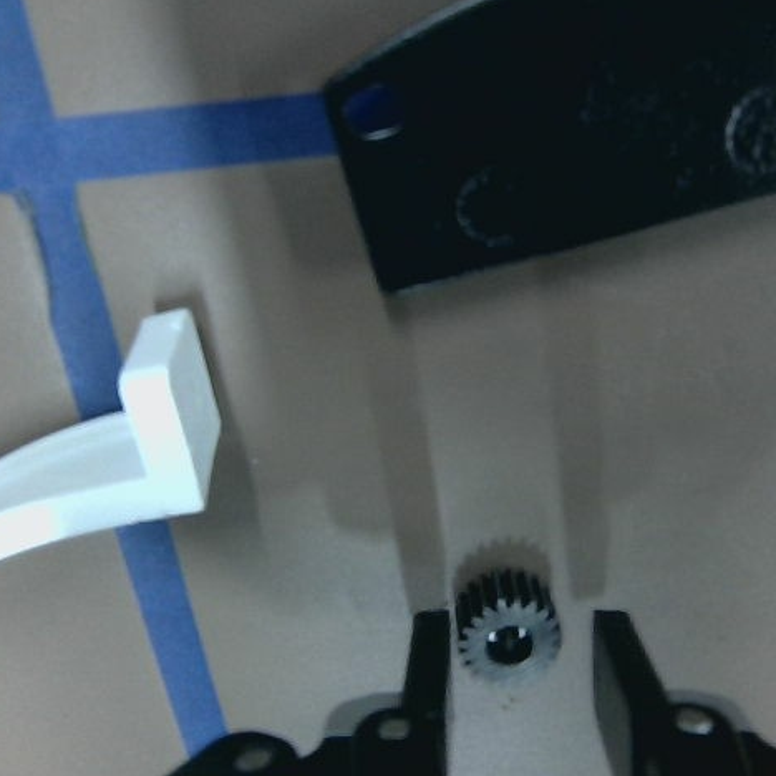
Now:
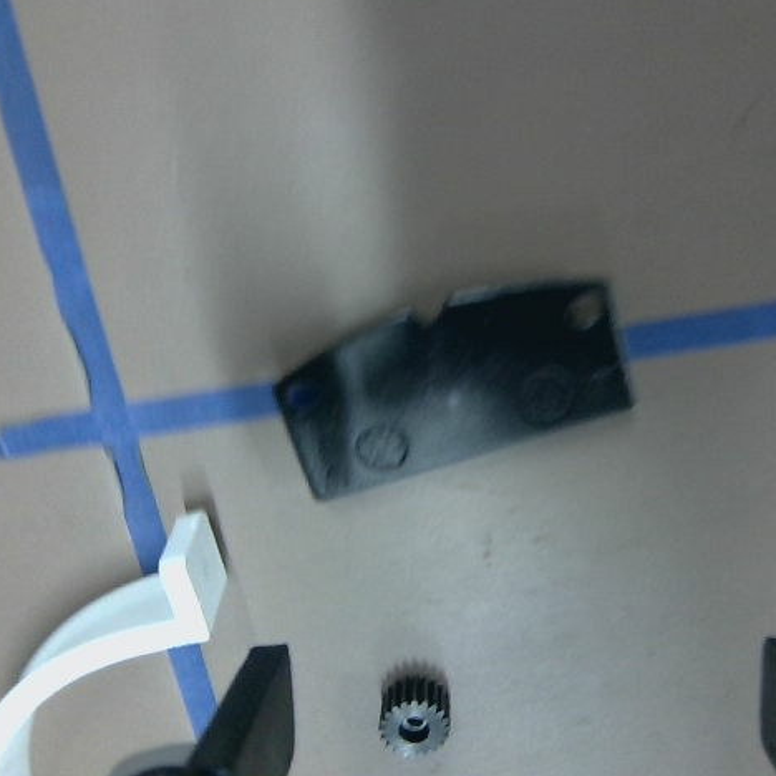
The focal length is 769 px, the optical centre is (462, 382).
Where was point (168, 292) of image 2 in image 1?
out of view
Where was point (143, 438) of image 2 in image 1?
[85, 183]
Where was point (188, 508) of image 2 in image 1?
[160, 307]
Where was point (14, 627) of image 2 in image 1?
out of view
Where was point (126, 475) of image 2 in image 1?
[54, 251]
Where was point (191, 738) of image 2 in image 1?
[154, 676]
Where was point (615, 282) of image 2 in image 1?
out of view
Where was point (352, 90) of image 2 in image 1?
out of view
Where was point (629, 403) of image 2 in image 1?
out of view
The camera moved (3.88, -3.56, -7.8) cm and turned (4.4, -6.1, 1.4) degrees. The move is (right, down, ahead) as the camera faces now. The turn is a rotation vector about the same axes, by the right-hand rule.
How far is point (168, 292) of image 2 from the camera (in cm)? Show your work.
In image 1: out of view, so can't triangulate
Estimated depth ≈ 19.7 cm
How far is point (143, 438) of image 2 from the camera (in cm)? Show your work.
In image 1: (85, 183)
Lens distortion: small
With the camera's turn undone = (85, 183) rotated by (-4.4, 6.1, -1.4) degrees = (183, 260)
Parallax in y = 260 − 438 = -178 px
Pixels from centre = 260 − 382 = -122 px
Depth = (focal length × move down − pixels from centre × move ahead) / parallax = (769 × (-3.56) − (-122) × (-7.8)) / (-178) = (-2737.64 − 951.6) / (-178) = -3689.24 / (-178) = 20.7 cm
